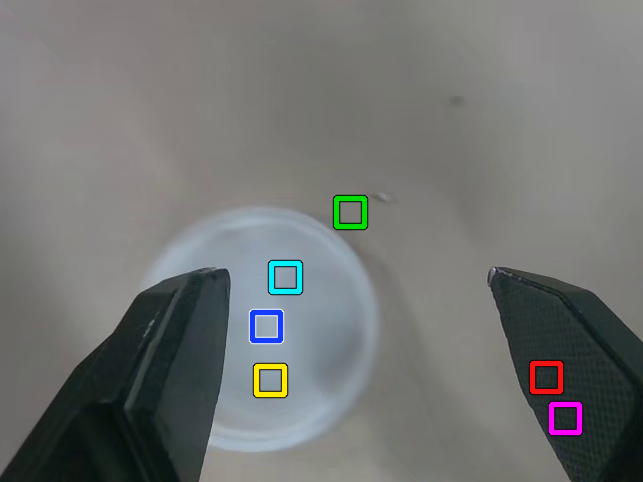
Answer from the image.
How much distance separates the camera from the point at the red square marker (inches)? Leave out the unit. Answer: 3
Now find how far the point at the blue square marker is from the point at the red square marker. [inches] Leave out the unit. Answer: 3
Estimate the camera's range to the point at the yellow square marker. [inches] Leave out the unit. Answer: 5
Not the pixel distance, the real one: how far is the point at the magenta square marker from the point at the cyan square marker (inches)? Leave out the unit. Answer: 3
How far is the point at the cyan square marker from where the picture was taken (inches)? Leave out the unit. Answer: 5
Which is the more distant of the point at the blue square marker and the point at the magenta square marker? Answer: point at the blue square marker
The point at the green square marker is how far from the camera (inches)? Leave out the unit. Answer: 5
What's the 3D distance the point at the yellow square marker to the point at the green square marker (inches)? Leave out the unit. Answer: 2
